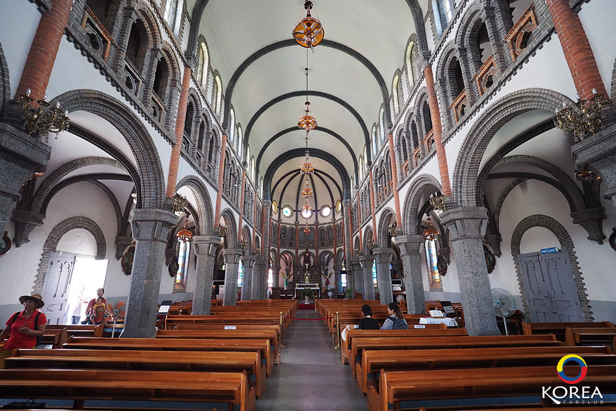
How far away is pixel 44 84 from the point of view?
13.8 ft

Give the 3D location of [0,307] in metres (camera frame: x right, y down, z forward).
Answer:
(-9.26, 3.08, 8.58)

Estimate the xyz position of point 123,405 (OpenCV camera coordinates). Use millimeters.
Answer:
(-2196, 2383, 3393)

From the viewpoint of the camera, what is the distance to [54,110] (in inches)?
148

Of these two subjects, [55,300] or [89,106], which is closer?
[89,106]

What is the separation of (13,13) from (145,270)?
5.64 meters

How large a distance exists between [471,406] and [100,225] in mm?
14384

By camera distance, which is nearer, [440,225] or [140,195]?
[140,195]

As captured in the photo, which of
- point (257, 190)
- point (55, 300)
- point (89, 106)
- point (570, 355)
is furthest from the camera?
point (257, 190)

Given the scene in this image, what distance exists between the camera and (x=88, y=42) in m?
5.53

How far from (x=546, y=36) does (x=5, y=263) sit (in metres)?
14.9

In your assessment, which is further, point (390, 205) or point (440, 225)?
point (440, 225)

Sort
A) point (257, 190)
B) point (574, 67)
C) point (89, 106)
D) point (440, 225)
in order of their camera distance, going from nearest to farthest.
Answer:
point (574, 67) < point (89, 106) < point (440, 225) < point (257, 190)

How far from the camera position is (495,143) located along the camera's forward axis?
24.8 ft

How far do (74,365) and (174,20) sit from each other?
1040 centimetres

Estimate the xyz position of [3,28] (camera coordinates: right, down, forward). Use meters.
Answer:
(-4.03, -2.34, 3.77)

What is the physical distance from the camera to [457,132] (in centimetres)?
823

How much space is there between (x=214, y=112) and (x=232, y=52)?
11.3 feet

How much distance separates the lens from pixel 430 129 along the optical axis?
35.9ft

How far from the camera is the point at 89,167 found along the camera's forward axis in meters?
10.2

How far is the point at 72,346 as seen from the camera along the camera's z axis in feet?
14.1

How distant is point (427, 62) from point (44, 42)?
10.5 meters

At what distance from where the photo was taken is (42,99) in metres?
4.04
